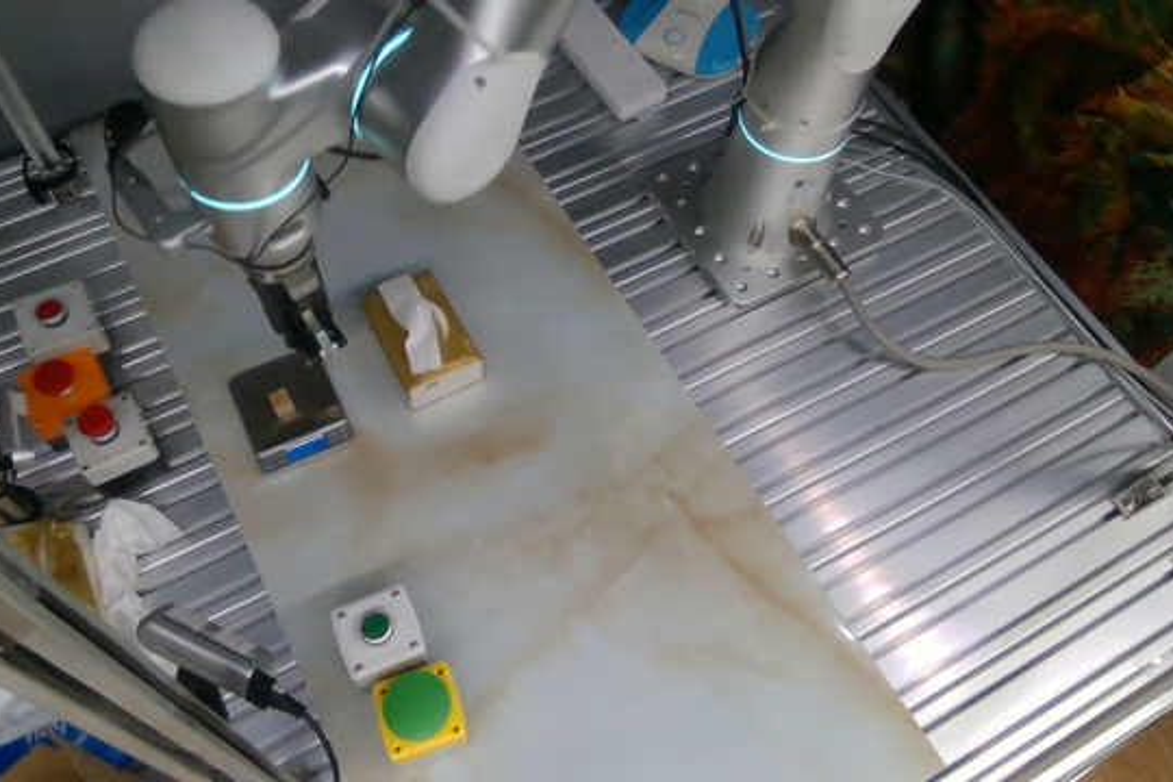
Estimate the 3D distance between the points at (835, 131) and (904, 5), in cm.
15.8
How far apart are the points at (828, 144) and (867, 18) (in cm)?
18.6
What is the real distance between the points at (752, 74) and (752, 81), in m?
0.007
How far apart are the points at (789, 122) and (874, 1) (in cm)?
17.3
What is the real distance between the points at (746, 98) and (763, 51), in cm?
6.4
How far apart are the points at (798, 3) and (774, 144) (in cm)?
17.1
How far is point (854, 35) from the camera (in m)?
0.917
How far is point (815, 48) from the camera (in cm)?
95.1
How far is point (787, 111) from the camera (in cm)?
102.7
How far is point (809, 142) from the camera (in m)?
1.057
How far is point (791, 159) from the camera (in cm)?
108.1
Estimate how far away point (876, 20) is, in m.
0.910
